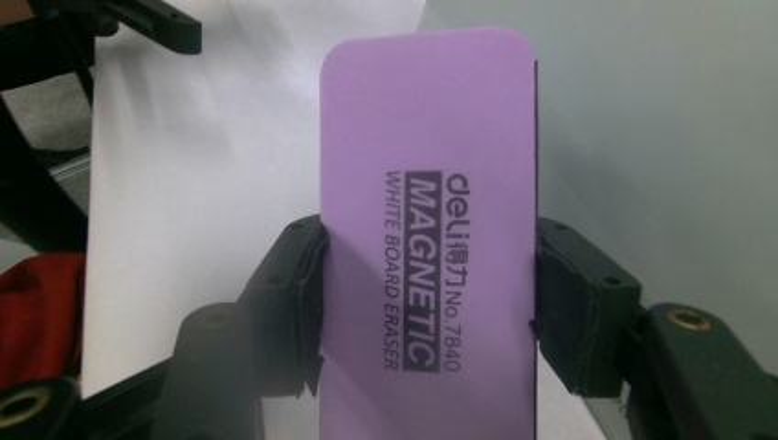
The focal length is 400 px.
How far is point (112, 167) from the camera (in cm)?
24.0
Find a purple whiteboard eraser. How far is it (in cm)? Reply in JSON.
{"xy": [428, 94], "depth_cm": 8.0}
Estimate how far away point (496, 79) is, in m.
0.078
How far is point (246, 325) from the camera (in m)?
0.061
